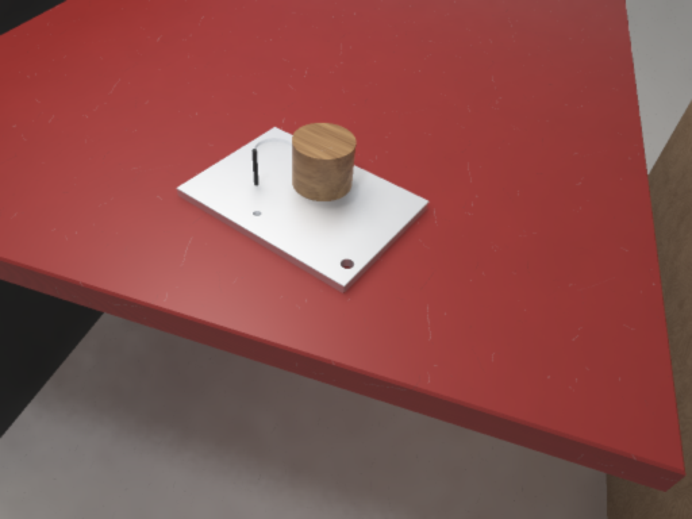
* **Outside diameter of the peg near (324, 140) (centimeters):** 5
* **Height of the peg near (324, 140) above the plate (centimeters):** 4
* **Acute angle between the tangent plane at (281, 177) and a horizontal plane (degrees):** 0
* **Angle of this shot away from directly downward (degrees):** 44
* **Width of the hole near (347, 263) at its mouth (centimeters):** 1
